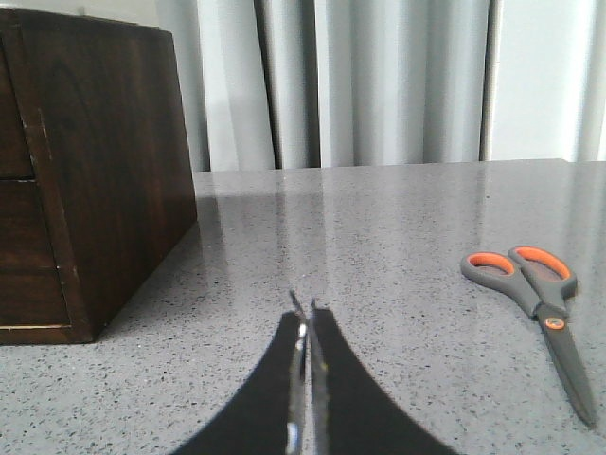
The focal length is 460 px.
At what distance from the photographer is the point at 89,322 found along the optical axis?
30.8 cm

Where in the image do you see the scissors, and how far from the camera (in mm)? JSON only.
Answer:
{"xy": [535, 303], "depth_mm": 312}

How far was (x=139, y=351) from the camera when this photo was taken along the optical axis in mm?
301

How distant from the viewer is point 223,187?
676 mm

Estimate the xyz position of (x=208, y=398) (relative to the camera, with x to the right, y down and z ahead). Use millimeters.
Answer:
(-54, 99, 256)

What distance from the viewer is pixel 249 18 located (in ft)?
2.25

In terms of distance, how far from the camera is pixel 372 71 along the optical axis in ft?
2.36

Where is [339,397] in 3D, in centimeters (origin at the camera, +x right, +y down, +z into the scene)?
(0.5, 2.9, 7.6)

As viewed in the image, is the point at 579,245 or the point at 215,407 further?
the point at 579,245

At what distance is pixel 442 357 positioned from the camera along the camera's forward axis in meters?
0.28

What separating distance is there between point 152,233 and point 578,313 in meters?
0.34

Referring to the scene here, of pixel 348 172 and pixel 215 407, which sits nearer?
pixel 215 407

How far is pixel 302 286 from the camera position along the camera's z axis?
0.37m

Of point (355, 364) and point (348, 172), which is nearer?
point (355, 364)

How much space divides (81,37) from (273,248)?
237 millimetres

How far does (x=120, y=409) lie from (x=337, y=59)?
580 mm

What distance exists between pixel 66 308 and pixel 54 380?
1.80 inches

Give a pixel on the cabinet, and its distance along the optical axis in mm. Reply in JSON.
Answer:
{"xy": [95, 171], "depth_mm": 317}

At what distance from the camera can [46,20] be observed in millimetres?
269
